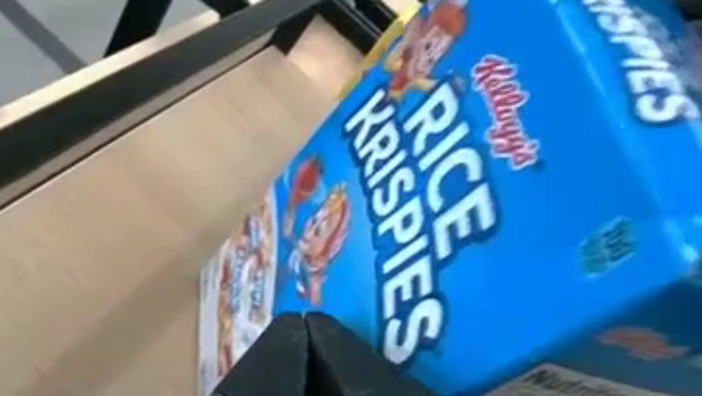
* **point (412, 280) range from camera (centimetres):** 10.8
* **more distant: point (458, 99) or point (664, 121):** point (458, 99)
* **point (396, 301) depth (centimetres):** 10.9
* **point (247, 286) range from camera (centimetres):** 15.5
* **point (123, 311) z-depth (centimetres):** 16.0
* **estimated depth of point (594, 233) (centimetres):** 8.4
